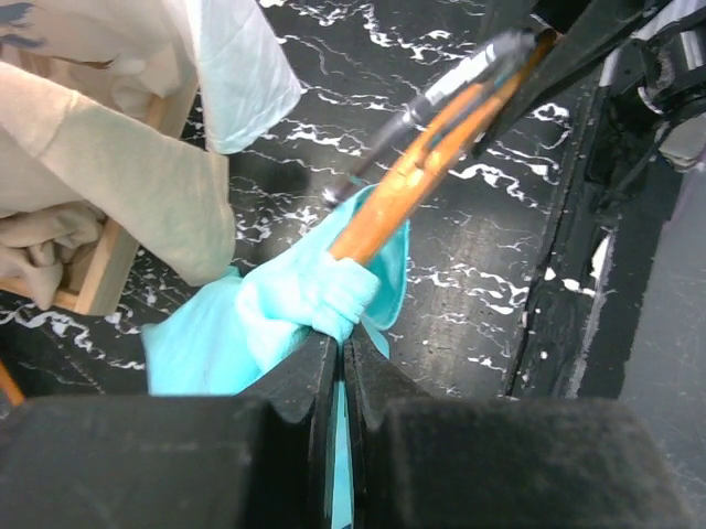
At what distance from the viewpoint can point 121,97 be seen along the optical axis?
0.455 meters

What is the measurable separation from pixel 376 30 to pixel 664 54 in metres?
0.315

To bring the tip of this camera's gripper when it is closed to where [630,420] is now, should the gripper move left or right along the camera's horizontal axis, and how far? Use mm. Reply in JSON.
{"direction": "right", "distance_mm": 24}

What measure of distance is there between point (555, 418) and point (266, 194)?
0.505 metres

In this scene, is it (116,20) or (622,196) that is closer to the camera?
(116,20)

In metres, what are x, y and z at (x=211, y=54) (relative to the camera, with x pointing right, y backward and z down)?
(-0.083, -0.267, -0.133)

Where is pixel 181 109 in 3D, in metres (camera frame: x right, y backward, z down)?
(-0.193, -0.508, -0.187)

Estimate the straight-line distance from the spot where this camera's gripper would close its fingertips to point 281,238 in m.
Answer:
0.371

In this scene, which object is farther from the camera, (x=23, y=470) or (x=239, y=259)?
(x=239, y=259)

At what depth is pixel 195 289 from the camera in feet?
1.637

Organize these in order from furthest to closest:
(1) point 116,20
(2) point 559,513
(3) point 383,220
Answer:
(1) point 116,20
(3) point 383,220
(2) point 559,513

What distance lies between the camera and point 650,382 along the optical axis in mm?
493

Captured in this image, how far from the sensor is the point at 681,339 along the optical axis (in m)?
0.500

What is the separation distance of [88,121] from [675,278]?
605mm

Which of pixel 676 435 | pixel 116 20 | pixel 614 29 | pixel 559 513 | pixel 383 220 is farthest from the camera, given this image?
pixel 676 435

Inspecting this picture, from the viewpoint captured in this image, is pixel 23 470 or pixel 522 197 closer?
pixel 23 470

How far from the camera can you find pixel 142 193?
250 millimetres

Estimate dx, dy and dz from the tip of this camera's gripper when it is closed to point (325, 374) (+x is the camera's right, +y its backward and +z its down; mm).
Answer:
(-2, 57, 4)

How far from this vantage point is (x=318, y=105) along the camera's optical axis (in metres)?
0.530

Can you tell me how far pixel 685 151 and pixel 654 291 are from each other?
0.593 ft

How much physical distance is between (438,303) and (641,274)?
0.246m

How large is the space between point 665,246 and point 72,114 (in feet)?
1.977

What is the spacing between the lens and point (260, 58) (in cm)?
31.0

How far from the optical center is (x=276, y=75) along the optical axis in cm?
34.2

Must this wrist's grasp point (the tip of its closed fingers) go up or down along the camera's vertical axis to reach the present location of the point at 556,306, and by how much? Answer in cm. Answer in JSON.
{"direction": "down", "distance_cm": 2.7}

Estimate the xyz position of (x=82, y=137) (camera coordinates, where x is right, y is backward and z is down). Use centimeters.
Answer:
(-12.0, -19.5, -6.0)

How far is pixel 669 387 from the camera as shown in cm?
49.3
